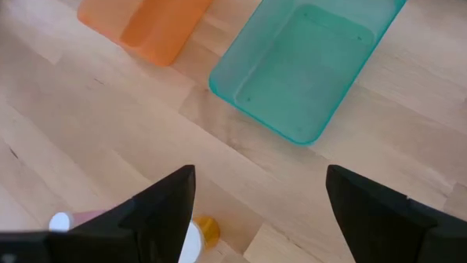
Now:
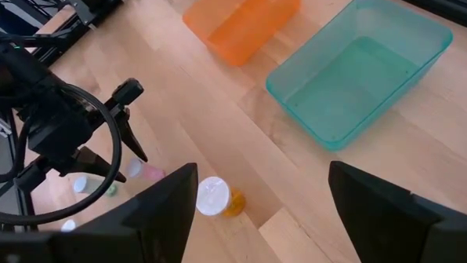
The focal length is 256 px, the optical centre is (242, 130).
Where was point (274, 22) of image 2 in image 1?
[198, 3]
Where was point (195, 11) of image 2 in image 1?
[93, 4]
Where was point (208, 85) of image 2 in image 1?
[137, 95]
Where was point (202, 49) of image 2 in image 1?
[117, 52]
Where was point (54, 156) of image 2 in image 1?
moved
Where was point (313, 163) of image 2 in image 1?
[284, 163]
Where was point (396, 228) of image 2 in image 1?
on the gripper
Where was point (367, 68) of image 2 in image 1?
[316, 41]
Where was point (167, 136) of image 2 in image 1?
[102, 170]
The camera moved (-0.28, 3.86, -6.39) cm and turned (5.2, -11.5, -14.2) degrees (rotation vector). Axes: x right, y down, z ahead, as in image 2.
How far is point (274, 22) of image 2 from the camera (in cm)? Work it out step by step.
In image 1: (198, 3)
Lens distortion: small
Without the rotation = (198, 3) rotated by (-5.2, 11.5, 14.2) degrees = (278, 31)
Disparity in y = 31 - 22 = 9 px, too small to triangulate
Estimated depth ~ 43.4 cm
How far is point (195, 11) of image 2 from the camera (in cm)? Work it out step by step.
In image 1: (93, 4)
Lens distortion: small
Without the rotation = (93, 4) rotated by (-5.2, 11.5, 14.2) degrees = (187, 17)
Disparity in x = 187 - 195 = -8 px, too small to triangulate
Estimated depth ~ 46.6 cm
